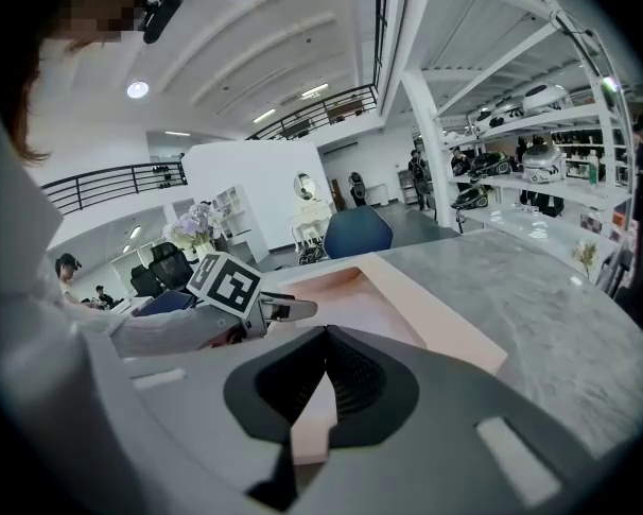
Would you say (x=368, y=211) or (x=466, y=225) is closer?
(x=368, y=211)

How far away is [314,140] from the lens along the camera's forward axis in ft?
12.823

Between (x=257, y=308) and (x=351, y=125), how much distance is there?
4.997m

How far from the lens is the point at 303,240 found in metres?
3.566

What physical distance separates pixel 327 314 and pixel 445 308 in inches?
7.80

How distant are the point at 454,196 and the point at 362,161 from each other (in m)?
3.581

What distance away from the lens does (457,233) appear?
185.2cm

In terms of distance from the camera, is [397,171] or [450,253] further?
[397,171]

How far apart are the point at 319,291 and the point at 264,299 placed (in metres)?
0.156

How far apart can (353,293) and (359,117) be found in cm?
498.9

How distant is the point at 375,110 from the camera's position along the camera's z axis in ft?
10.449

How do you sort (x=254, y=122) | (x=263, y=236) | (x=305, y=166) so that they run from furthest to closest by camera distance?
1. (x=254, y=122)
2. (x=263, y=236)
3. (x=305, y=166)

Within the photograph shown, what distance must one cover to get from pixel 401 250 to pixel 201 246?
0.627m

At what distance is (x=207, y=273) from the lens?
0.176m

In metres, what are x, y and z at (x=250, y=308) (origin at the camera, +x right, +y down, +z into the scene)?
(-0.090, 0.065, 0.193)

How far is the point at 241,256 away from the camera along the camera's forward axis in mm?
3852

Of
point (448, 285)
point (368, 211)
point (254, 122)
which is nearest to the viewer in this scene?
point (448, 285)

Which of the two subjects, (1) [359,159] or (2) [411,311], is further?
(1) [359,159]

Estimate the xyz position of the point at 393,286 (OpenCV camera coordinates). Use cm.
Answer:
(11.2, 4.6, 23.7)

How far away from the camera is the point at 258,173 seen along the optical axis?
3282 millimetres

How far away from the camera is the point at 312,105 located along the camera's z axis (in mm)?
3634

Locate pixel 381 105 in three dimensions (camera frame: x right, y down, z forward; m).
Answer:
(1.372, -3.539, 2.702)

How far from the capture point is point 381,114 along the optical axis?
3.110 m
